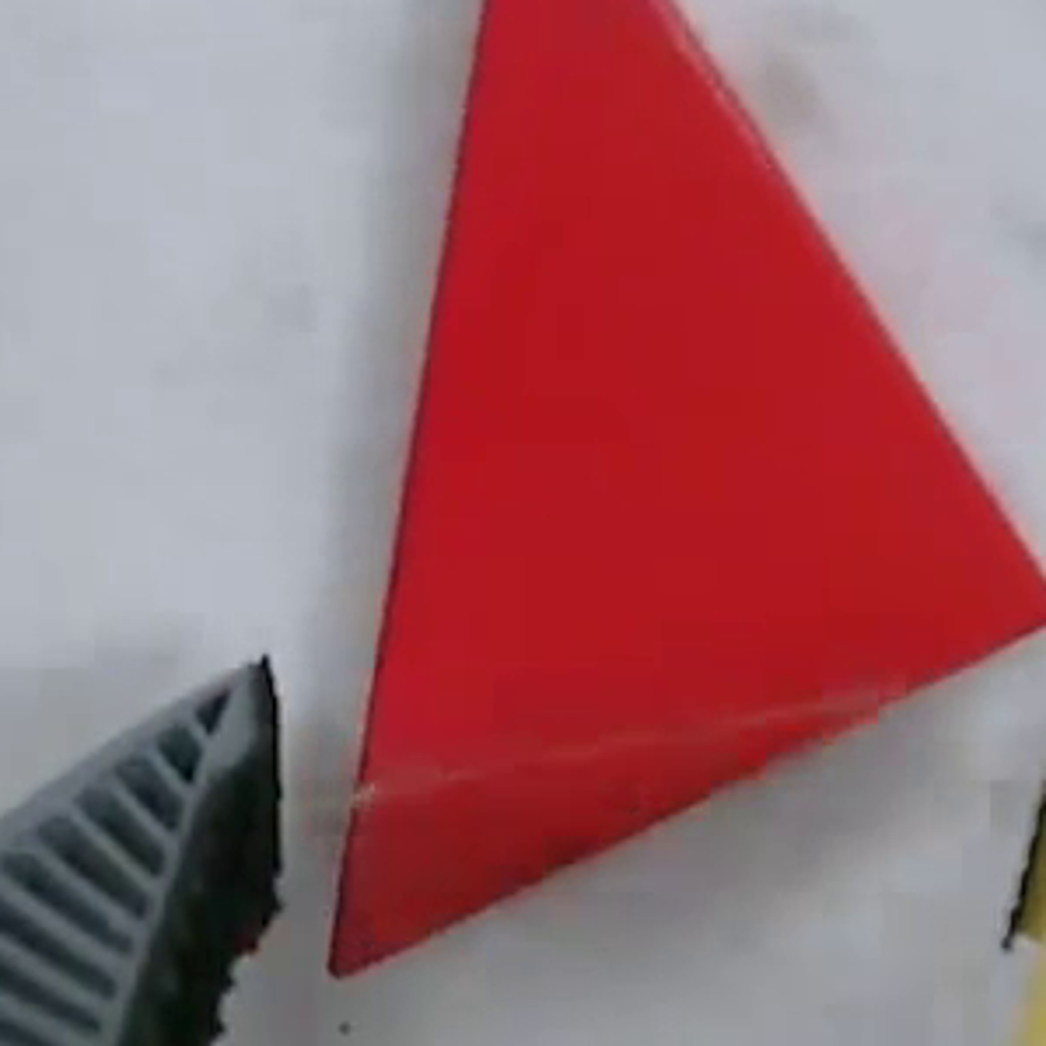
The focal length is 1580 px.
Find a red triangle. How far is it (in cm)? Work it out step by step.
Location: (652, 411)
Edge pixels: (422, 384), (981, 473)
Apparent size = √((981 - 422)² + (473 - 384)²) = 566 px
Physical size ≈ 4.2 cm
Depth = focal length × physical size / apparent size = 1580 × 4.2 / 566 = 11.7 cm
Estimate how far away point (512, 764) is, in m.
0.124
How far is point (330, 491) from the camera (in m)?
0.131
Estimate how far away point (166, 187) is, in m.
0.123
